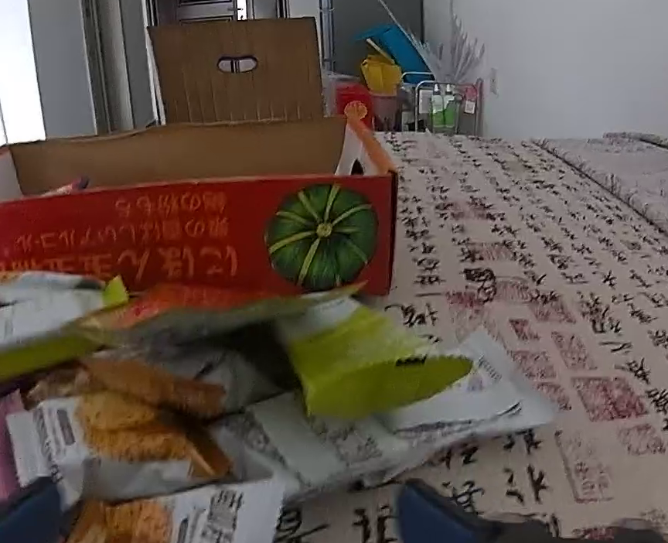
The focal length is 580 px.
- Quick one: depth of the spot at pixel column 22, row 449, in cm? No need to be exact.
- The spot at pixel column 22, row 449 sits about 18 centimeters away.
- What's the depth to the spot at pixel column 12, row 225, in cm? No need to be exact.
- It's roughly 29 centimeters from the lens.
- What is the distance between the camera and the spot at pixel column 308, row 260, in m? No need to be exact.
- That's 0.31 meters.
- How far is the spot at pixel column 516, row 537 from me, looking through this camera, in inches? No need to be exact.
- Looks like 3 inches.
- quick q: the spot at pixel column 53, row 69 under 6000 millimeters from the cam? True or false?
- True
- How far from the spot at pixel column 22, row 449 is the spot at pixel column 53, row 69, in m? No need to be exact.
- Just about 3.13 meters.
